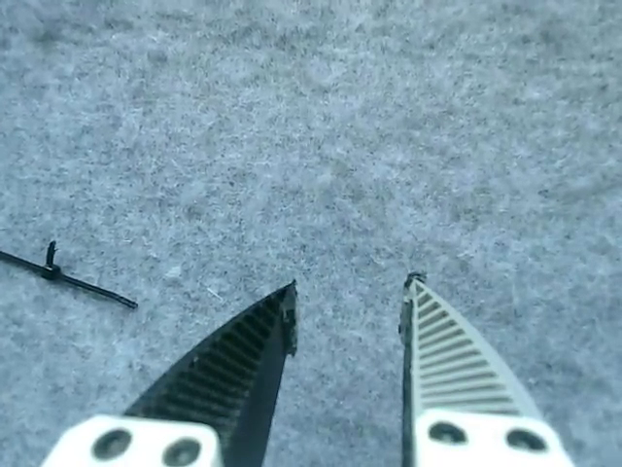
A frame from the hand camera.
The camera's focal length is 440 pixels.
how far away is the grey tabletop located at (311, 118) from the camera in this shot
Roughly 154 millimetres.

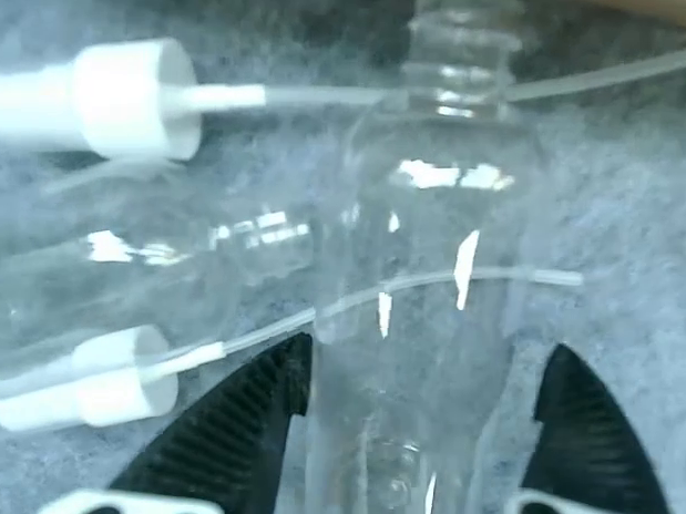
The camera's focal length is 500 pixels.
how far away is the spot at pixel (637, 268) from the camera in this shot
Roughly 121 millimetres.

